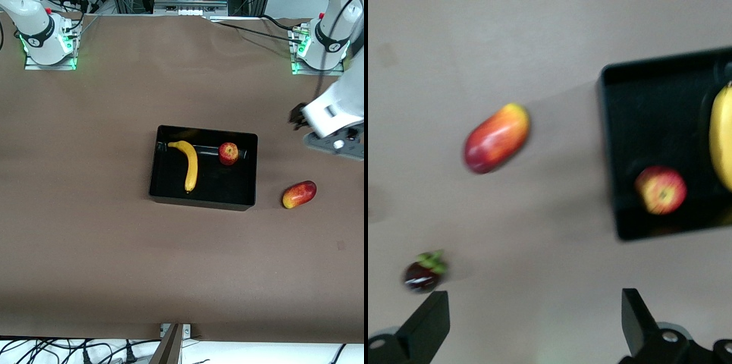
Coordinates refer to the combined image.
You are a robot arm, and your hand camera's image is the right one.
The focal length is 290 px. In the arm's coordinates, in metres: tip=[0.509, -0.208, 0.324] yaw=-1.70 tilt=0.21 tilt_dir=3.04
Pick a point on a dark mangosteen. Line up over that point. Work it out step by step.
Dark mangosteen: pixel (423, 273)
Going straight down, the gripper lands at: (547, 162)
Gap right in the image ~ -0.211 m
Gap up in the image ~ -0.172 m
Image right, in the arm's axes = (cos(yaw), sin(yaw)) = (cos(-1.70), sin(-1.70)) = (-0.129, -0.992)
Image up, in the arm's axes = (-sin(yaw), cos(yaw)) = (0.992, -0.129)
Move = gap right * image right + gap up * image up = -0.211 * (-0.129, -0.992) + (-0.172) * (0.992, -0.129) = (-0.143, 0.231) m
Goal = tip + move = (0.509, -0.208) + (-0.143, 0.231) = (0.366, 0.023) m
Distance to move = sqrt((-0.143)**2 + 0.231**2) = 0.272 m
Already lined up (within 0.02 m)? 0.272 >= 0.02, so no
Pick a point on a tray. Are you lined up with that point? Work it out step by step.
Tray: pixel (651, 113)
Going straight down, the gripper lands at: (547, 162)
Gap right in the image ~ 0.168 m
Gap up in the image ~ 0.074 m
Image right, in the arm's axes = (cos(yaw), sin(yaw)) = (cos(-1.70), sin(-1.70)) = (-0.129, -0.992)
Image up, in the arm's axes = (-sin(yaw), cos(yaw)) = (0.992, -0.129)
Move = gap right * image right + gap up * image up = 0.168 * (-0.129, -0.992) + 0.074 * (0.992, -0.129) = (0.052, -0.176) m
Goal = tip + move = (0.509, -0.208) + (0.052, -0.176) = (0.561, -0.384) m
Distance to move = sqrt(0.052**2 + (-0.176)**2) = 0.184 m
Lined up (within 0.02 m)? 0.184 >= 0.02, so no
